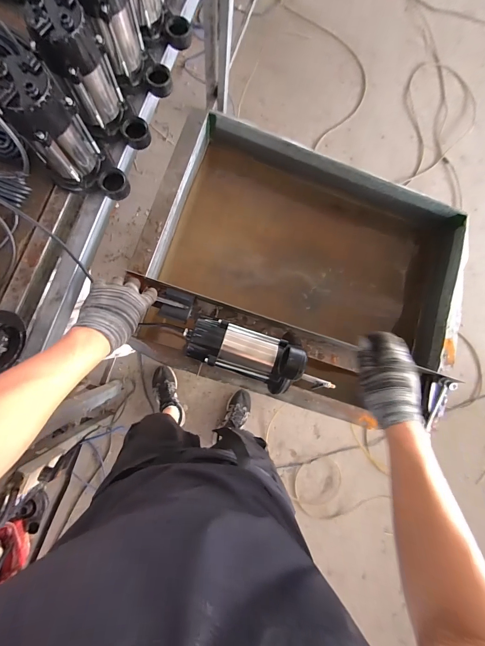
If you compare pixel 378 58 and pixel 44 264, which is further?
pixel 378 58

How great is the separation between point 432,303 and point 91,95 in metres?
0.881

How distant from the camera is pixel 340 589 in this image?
4.069ft

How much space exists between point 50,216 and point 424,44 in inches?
89.58

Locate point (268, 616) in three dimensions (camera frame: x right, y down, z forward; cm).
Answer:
(2.0, 22.9, 22.1)

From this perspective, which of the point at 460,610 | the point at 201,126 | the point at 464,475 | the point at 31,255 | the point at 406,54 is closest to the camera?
the point at 460,610

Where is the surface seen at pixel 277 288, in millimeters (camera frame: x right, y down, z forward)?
(103, -100, 836)

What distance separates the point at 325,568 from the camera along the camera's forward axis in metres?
1.265

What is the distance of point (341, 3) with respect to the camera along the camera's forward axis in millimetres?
1563

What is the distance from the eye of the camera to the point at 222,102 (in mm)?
1301

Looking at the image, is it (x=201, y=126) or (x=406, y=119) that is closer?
(x=201, y=126)

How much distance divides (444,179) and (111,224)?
1817 mm

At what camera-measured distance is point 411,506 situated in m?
0.363

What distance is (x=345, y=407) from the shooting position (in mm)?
612

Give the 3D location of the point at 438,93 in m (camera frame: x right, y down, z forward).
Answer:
(1.128, -1.320, 1.633)

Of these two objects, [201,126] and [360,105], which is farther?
[360,105]

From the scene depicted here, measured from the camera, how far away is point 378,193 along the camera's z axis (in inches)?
28.58

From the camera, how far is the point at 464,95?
164.5 centimetres

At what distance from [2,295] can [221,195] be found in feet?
1.885

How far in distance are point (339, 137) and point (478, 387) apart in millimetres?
1524

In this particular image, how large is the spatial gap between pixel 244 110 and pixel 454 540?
183.9cm

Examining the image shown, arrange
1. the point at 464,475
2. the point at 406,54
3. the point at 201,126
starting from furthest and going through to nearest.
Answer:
the point at 406,54 → the point at 464,475 → the point at 201,126

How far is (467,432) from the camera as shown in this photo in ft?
4.827
